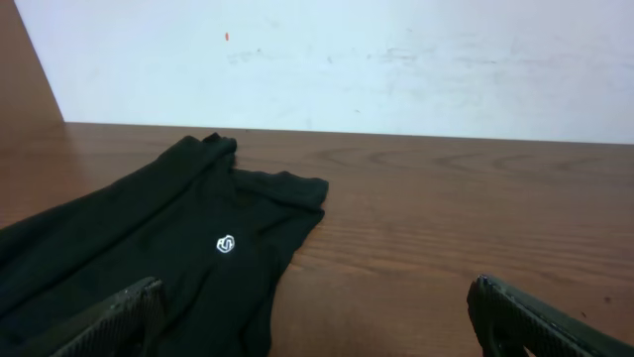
Is the small white logo at (225, 244) right of the gripper or left of it?
left
Along the tool's pointing axis, how far past the tip is the small white logo at (225, 244)? Round it.
about 17 centimeters
Determine whether the dark garment at (140, 231) is positioned to the right of the gripper in the frame. True or false?
false
What forward distance along the approach axis separates the fingertips from the dark garment at (140, 231)? Round it.
about 22 centimeters
